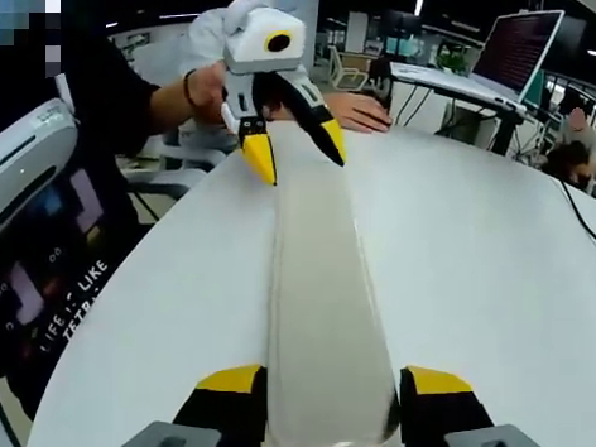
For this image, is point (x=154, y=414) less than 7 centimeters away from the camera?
No
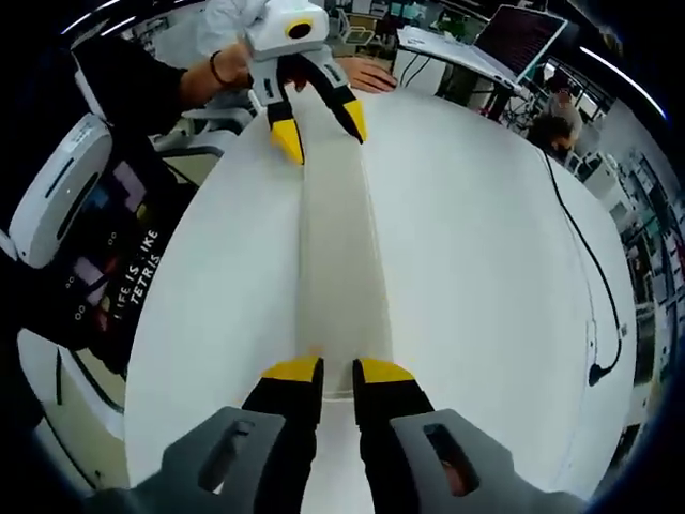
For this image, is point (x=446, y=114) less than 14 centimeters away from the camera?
No
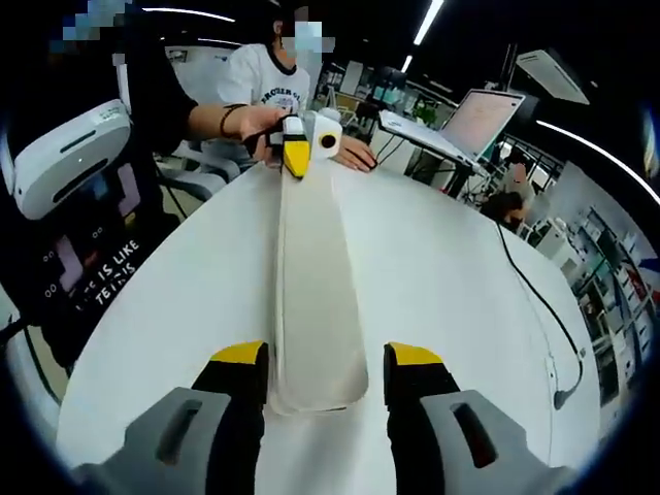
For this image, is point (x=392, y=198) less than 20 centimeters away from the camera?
No
